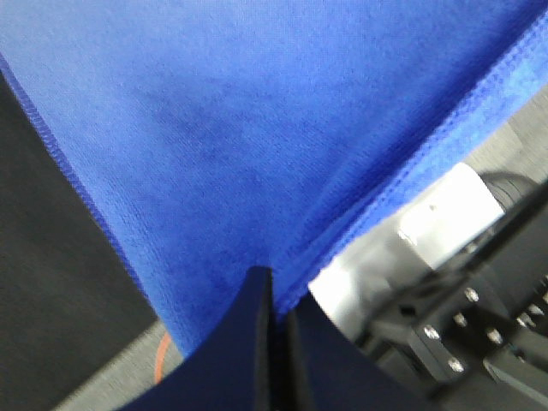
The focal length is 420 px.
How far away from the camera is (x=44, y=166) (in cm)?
33.9

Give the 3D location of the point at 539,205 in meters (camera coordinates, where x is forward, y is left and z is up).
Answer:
(0.466, -0.291, -0.021)

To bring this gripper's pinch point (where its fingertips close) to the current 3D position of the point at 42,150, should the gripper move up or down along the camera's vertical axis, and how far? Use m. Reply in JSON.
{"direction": "up", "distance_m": 0.061}

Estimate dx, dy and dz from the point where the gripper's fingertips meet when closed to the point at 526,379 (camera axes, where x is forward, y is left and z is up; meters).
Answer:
(0.168, -0.172, -0.099)

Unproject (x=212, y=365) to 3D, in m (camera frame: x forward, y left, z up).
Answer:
(0.071, 0.010, -0.030)

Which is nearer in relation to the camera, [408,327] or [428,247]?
[408,327]

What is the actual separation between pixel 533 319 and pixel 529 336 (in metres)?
0.165

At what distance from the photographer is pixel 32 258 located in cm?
33.8

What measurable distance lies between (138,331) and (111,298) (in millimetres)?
36

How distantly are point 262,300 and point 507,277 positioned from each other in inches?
17.85

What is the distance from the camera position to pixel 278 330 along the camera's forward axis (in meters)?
0.096

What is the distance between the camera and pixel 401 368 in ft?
1.453

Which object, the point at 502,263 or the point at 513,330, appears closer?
the point at 513,330

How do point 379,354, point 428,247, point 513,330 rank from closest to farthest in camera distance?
1. point 513,330
2. point 379,354
3. point 428,247

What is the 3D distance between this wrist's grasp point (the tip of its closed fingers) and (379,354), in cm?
38.1

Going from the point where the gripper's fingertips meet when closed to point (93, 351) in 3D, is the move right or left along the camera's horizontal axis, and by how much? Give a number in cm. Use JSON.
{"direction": "left", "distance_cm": 14.5}

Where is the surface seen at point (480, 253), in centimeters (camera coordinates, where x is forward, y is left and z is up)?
(47.6, -23.3, -7.5)

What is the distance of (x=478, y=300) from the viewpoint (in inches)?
14.96

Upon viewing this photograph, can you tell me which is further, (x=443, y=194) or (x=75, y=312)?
(x=443, y=194)

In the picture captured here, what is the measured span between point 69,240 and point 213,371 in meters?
0.314

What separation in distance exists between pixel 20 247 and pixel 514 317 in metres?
0.486

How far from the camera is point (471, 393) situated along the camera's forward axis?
0.409m

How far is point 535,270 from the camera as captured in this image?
465 mm

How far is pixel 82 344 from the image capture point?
346 mm

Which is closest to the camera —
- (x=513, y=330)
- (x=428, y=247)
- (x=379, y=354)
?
(x=513, y=330)

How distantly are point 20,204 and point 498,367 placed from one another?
382 mm

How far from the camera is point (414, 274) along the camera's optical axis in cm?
59.5
